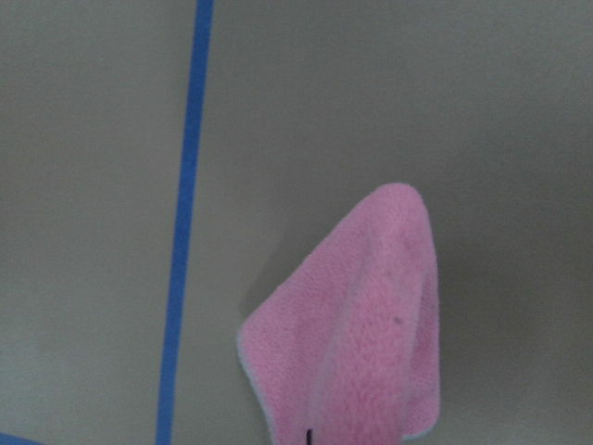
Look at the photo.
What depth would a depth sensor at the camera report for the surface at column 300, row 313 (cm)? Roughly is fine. That's 20 cm.
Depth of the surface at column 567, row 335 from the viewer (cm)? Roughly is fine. 20 cm, roughly.
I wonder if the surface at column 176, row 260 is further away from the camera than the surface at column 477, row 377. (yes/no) yes
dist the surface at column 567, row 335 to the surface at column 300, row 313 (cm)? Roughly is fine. The distance is about 13 cm.
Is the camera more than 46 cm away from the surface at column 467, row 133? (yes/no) no
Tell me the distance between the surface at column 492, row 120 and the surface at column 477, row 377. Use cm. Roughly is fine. Best guess: 13 cm.
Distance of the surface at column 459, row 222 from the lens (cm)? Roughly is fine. 21 cm.
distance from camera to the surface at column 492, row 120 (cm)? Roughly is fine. I'd estimate 20 cm.
